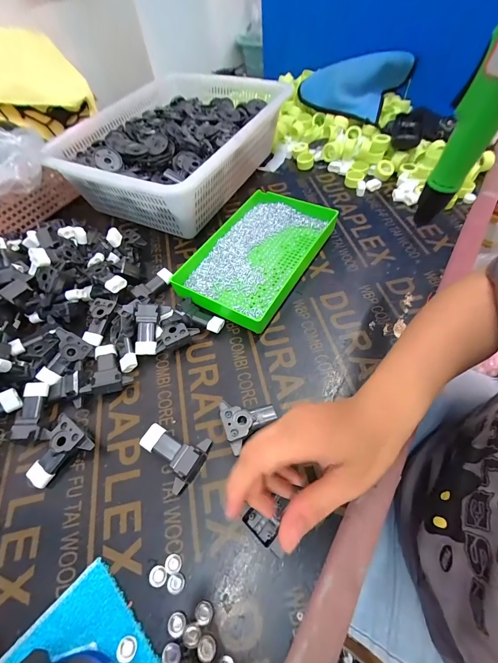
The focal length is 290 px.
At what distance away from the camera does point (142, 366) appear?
37.7 cm

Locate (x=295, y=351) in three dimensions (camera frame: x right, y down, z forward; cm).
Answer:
(5.9, 2.6, 37.4)

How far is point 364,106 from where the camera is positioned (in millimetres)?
687

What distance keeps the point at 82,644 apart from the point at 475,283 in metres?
0.480

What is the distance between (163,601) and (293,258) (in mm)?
420

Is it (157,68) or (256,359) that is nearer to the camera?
(256,359)

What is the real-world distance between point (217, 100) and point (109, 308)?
1.644ft

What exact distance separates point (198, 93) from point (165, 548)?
777mm

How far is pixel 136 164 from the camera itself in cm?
49.4

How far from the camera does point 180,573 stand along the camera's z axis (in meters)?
0.258

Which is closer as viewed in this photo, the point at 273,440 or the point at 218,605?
the point at 273,440

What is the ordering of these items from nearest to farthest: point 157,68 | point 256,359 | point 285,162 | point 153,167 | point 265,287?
point 256,359 → point 265,287 → point 153,167 → point 285,162 → point 157,68

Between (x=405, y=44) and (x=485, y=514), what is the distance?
85.9 centimetres

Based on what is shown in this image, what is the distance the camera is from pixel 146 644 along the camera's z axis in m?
0.233

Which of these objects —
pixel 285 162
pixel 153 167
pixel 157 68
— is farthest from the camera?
pixel 157 68

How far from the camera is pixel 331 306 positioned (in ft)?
1.340

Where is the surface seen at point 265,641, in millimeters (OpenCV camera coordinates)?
(13, 245, 232)

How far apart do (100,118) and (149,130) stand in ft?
0.335

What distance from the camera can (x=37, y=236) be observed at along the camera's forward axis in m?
0.427

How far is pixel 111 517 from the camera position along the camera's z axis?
0.940 feet

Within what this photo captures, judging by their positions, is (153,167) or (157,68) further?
(157,68)

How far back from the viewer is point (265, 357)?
373 millimetres

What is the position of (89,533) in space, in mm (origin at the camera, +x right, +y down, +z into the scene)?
(-152, 192, 280)
